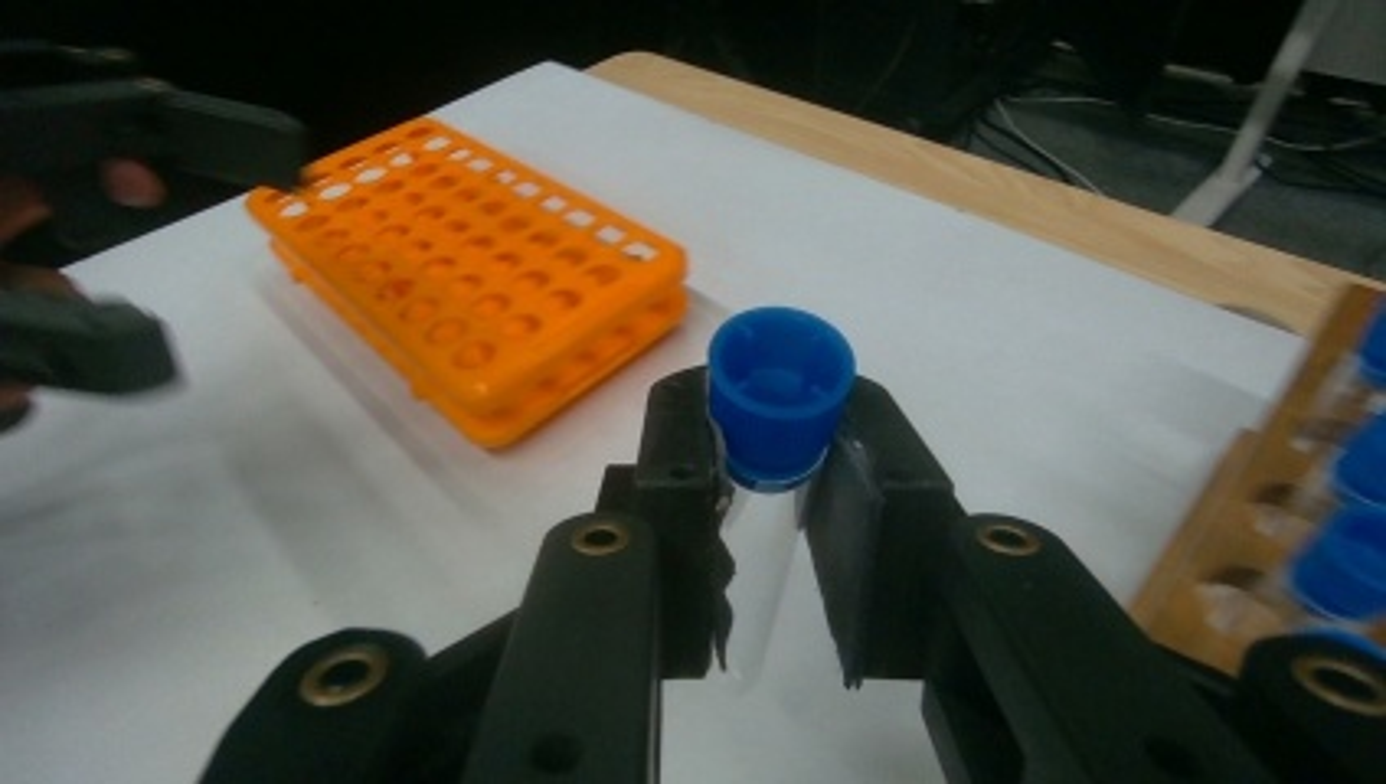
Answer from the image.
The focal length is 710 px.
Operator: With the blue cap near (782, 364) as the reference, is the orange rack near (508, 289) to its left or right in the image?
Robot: Left
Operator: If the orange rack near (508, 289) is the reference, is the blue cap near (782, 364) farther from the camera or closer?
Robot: Closer
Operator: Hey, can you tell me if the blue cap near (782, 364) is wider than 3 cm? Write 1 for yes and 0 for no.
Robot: 0
